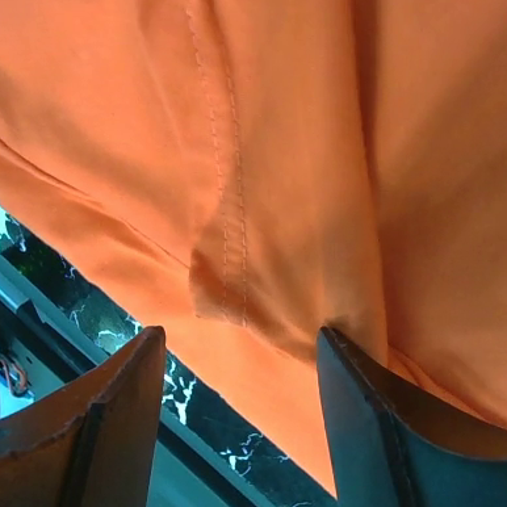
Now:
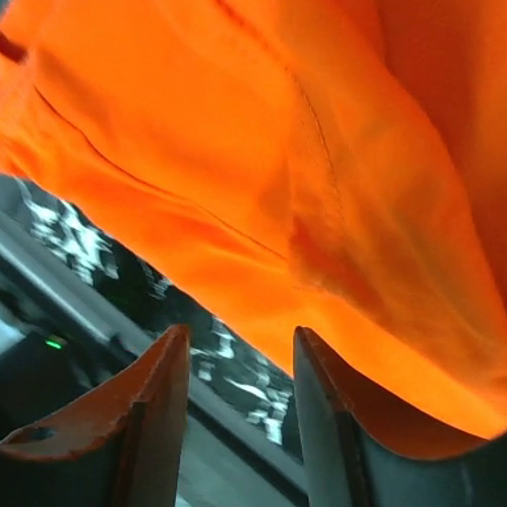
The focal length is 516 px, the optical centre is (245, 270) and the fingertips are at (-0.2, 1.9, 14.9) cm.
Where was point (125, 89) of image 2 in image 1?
[27, 78]
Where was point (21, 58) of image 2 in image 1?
out of view
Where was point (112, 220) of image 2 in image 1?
[16, 203]
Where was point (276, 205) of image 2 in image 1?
[181, 221]
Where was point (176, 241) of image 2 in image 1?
[83, 233]
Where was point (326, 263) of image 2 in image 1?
[227, 293]
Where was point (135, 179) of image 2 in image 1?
[39, 170]
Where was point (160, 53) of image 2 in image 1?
[65, 46]
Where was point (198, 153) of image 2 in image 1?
[104, 154]
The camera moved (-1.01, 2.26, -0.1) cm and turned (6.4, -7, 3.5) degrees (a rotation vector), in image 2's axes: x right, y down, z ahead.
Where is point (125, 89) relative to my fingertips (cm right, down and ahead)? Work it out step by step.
Match in image 1: (27, 78)
Lens distortion: small
Without the rotation = (27, 78) rotated by (-6.4, 7, -3.5) degrees = (95, 159)
Parallax in y = 159 - 89 = 70 px
Pixels from centre = 159 - 270 = -111 px
Depth = (focal length × move down - pixels from centre × move ahead) / parallax = (516 × 2.26 - (-111) × (-0.1)) / 70 = (1166.16 - 11.1) / 70 = 1155.06 / 70 = 16.5 cm
Right of the camera = (x - centre x) × depth / focal length = (125 - 245) × 16.5 / 516 = -3.8 cm
Down from the camera = (y - centre y) × depth / focal length = (89 - 270) × 16.5 / 516 = -5.8 cm
From the fingertips = (right, down, depth) - fingertips = (-3.8, -5.8, 16.5) - (-0.2, 1.9, 14.9) = (-3.6, -7.7, 1.6) cm
Between the fingers? no
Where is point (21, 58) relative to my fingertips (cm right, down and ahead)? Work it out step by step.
Match in image 1: out of view, so can't triangulate
Estimated depth ≈ 20.5 cm
Right of the camera = (x - centre x) × depth / focal length = (21 - 245) × 20.5 / 516 = -8.9 cm
Down from the camera = (y - centre y) × depth / focal length = (58 - 270) × 20.5 / 516 = -8.4 cm
From the fingertips = (right, down, depth) - fingertips = (-8.9, -8.4, 20.5) - (-0.2, 1.9, 14.9) = (-8.7, -10.3, 5.6) cm
Between the fingers? no
